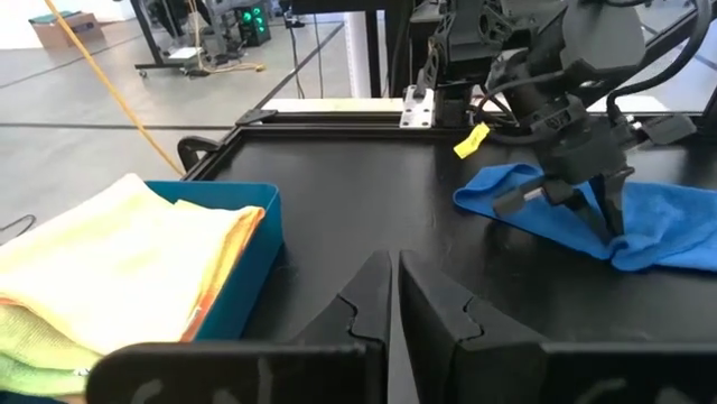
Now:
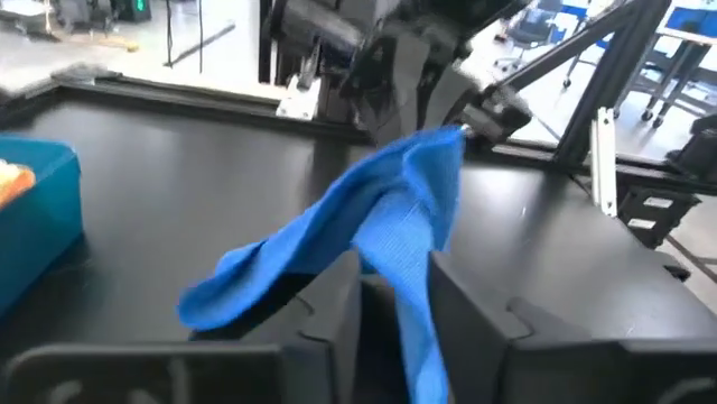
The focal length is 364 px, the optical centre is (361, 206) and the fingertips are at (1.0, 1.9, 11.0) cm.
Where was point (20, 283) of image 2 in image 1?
[260, 280]
